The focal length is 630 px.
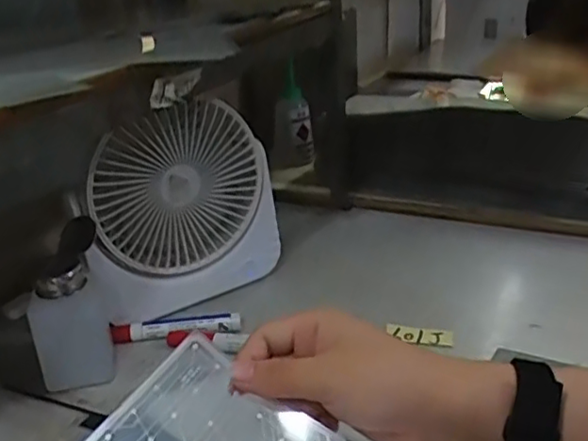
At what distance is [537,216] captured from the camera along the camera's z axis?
2.476 ft

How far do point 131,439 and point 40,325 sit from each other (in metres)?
0.19

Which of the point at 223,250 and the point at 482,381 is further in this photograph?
the point at 223,250

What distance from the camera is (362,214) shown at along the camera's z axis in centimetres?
75.8

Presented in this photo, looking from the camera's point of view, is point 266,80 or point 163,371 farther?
point 266,80

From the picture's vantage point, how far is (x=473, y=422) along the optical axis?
13.61 inches

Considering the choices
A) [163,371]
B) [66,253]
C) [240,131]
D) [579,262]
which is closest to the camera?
[163,371]

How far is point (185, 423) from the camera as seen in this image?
35.2 centimetres

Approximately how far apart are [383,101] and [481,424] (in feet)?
2.65

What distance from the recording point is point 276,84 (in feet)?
3.06

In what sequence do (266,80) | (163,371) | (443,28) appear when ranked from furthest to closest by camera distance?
1. (443,28)
2. (266,80)
3. (163,371)

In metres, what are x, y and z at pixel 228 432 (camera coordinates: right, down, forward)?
(-0.037, 0.120, 0.353)

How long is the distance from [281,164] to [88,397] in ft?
1.94

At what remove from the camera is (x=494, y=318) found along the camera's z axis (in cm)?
60.1

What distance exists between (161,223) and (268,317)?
0.14 metres

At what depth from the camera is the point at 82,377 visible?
1.663ft

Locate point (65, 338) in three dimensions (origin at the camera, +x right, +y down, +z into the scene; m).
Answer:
(-0.182, 0.094, 0.495)

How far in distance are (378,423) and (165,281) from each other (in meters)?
0.29

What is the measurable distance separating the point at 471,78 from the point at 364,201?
3.281 ft

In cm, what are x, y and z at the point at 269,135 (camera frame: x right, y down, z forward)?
(-3.9, -13.8, 101.5)

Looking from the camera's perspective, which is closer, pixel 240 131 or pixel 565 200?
pixel 240 131

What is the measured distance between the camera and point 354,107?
3.835 ft

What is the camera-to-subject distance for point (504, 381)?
34.9 centimetres
